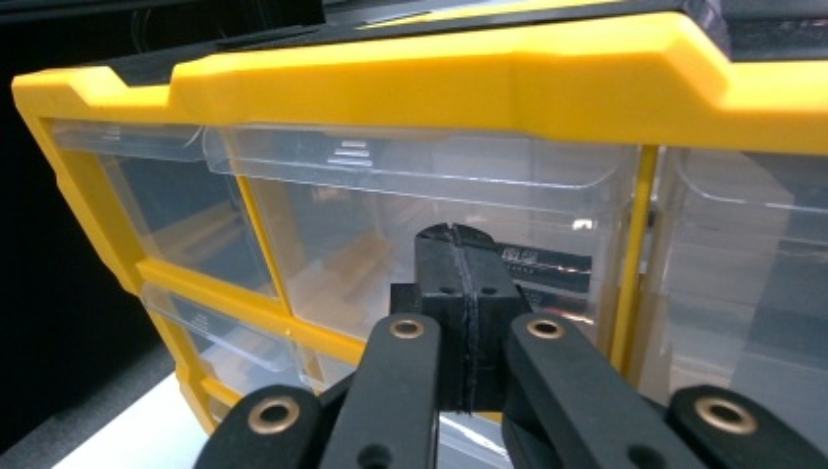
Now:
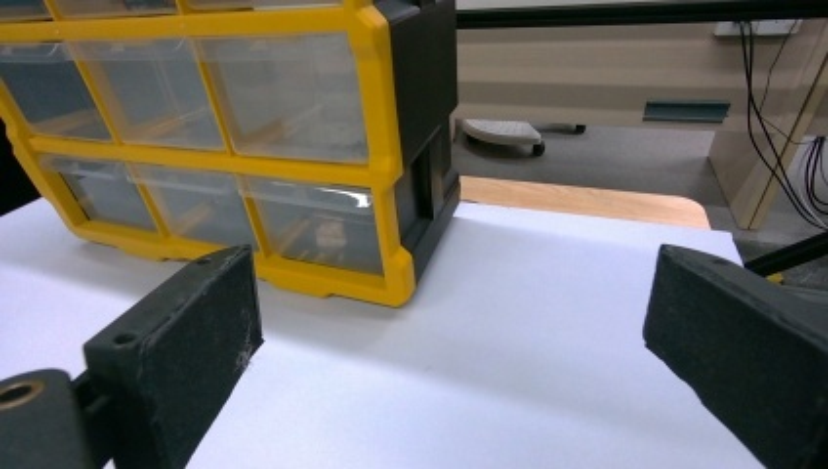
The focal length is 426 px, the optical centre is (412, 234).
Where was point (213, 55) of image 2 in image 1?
out of view
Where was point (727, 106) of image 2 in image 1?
out of view
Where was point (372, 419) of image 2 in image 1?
out of view
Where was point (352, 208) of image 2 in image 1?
out of view
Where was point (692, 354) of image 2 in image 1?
on the gripper
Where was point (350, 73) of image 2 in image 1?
out of view
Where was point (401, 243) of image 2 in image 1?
out of view
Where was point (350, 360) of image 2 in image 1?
out of view
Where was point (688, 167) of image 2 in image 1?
out of view
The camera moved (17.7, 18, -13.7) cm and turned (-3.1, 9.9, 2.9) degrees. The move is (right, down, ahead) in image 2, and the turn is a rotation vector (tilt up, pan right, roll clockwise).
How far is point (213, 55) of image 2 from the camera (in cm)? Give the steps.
Same point in image 1: out of view, so can't triangulate
Estimated depth ≈ 26.7 cm
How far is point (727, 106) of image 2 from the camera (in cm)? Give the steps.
Same point in image 1: out of view, so can't triangulate
Estimated depth ≈ 123.6 cm
